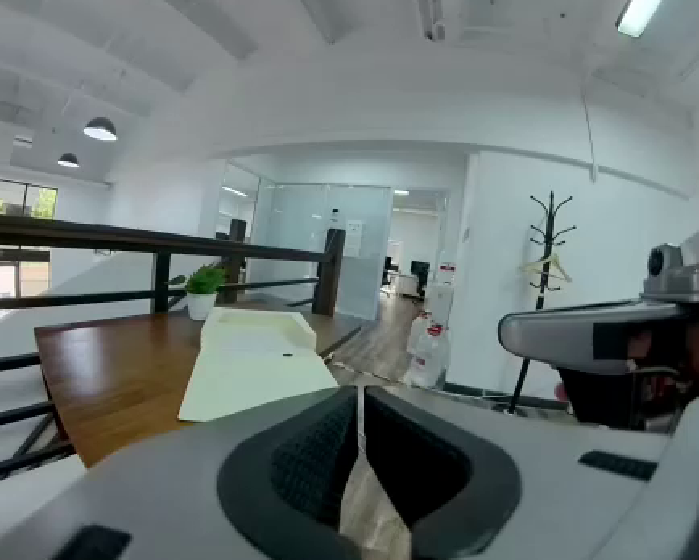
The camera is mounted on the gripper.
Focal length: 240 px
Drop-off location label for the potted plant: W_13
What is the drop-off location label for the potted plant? The drop-off location label for the potted plant is W_13.
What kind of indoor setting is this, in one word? Office
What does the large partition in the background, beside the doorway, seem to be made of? The partition seems to be made of glass.
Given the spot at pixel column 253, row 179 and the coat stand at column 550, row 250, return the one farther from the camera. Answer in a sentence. The spot at pixel column 253, row 179 is further.
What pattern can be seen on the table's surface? The table's surface has a wood grain pattern.
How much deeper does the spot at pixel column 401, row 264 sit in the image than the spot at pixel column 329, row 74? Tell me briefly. By about 259 centimeters.
